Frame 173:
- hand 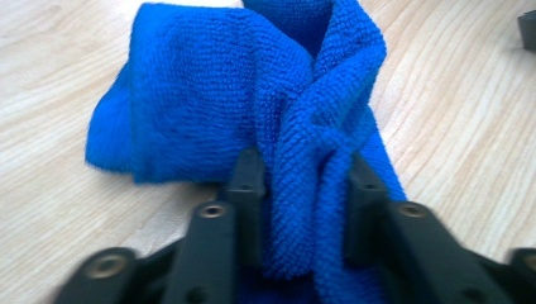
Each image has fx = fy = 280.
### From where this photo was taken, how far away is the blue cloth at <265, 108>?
89 mm

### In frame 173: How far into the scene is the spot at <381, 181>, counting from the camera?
77 mm

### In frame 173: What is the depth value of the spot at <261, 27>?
89 mm

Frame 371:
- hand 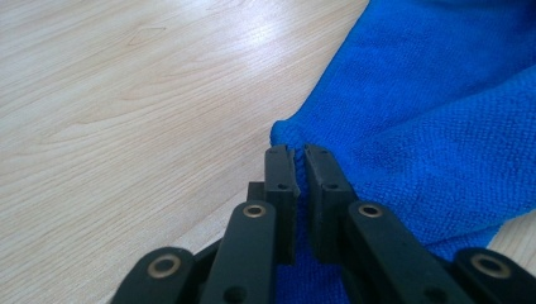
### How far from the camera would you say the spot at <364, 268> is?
65 mm

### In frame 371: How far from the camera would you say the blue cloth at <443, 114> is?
128 mm

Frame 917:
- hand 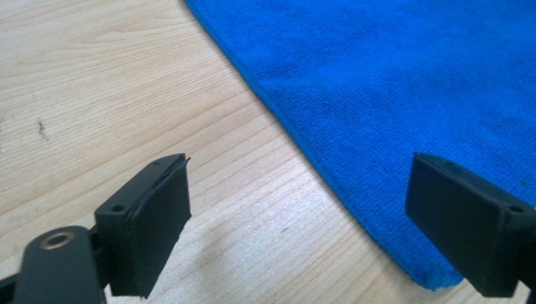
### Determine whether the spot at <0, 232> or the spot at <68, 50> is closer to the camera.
The spot at <0, 232>

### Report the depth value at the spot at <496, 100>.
171 mm

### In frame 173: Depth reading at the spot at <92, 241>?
108 mm

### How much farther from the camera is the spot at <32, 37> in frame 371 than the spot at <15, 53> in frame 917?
35 mm

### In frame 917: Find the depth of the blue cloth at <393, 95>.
170 mm

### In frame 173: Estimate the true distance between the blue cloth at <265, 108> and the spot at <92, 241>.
87 mm

